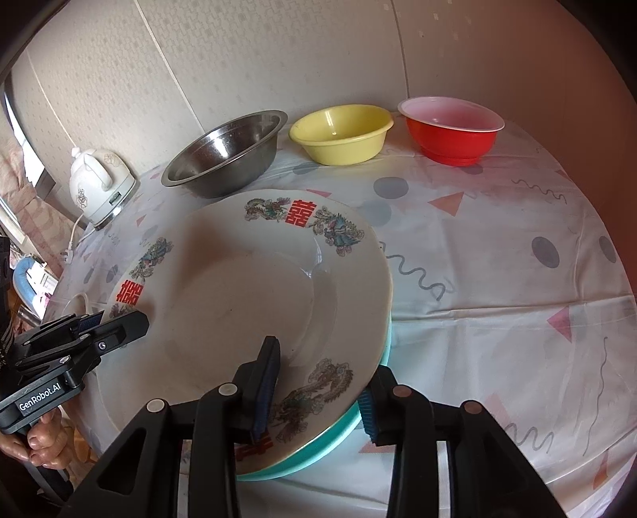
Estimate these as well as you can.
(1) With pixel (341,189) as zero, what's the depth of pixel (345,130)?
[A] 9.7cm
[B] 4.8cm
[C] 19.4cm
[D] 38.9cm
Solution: B
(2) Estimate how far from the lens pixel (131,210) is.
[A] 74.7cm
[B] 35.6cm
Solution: B
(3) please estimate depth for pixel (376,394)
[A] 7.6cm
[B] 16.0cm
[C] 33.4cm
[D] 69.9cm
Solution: A
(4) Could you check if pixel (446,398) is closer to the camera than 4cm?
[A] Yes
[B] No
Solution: B
